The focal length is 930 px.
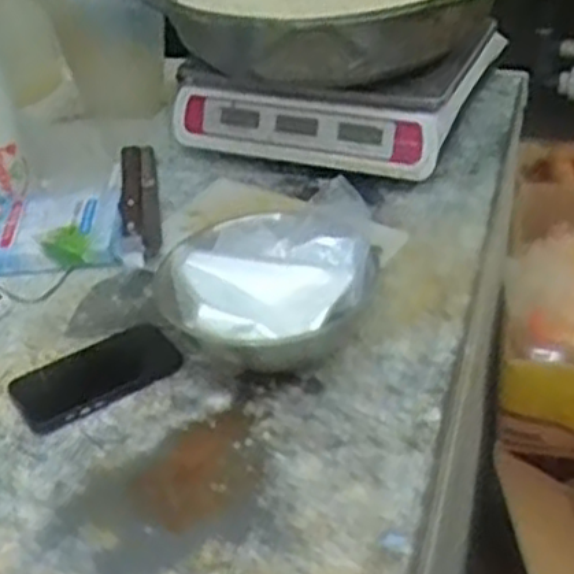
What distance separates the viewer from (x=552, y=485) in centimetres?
124.0

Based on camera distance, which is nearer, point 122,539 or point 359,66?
point 122,539

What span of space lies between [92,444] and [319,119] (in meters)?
0.489

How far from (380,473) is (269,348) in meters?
0.135

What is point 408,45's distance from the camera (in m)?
1.034

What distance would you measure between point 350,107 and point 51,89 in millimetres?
521

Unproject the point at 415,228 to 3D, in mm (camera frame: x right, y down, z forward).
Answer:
(141, -65, 1034)

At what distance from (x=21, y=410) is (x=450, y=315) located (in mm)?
422

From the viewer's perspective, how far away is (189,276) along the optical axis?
844mm

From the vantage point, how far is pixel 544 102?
2.753 m

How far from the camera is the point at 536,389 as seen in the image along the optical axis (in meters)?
1.177

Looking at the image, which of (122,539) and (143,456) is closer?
(122,539)

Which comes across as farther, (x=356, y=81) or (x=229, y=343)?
(x=356, y=81)

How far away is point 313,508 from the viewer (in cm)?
71.4

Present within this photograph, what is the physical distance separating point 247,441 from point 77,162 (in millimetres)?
599

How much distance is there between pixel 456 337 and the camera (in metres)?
0.903

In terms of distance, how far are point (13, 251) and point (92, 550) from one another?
423mm

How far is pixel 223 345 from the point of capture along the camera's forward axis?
2.586 feet

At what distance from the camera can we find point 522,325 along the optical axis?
1.232 meters

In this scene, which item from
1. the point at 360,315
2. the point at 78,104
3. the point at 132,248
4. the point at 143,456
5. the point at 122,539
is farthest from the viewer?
the point at 78,104

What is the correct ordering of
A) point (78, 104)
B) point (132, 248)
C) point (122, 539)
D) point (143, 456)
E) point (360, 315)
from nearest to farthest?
point (122, 539)
point (143, 456)
point (360, 315)
point (132, 248)
point (78, 104)

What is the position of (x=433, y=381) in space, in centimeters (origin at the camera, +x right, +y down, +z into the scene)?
(13.1, 8.5, 84.2)

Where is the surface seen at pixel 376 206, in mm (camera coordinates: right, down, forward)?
(100, -91, 1055)
